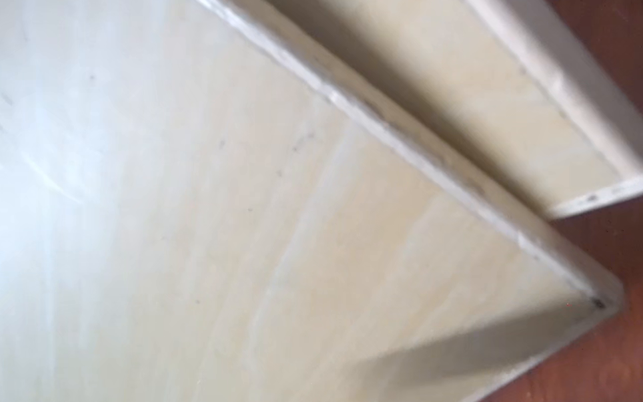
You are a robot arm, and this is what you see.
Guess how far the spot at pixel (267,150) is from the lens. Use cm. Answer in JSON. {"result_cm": 8.1}
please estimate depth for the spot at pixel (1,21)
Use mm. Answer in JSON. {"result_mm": 92}
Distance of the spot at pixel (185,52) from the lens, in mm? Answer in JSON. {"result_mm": 78}
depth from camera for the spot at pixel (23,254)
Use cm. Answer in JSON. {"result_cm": 13.5}
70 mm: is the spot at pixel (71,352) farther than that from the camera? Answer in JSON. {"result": true}
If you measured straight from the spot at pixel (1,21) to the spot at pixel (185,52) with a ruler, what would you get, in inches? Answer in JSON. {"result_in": 1.5}
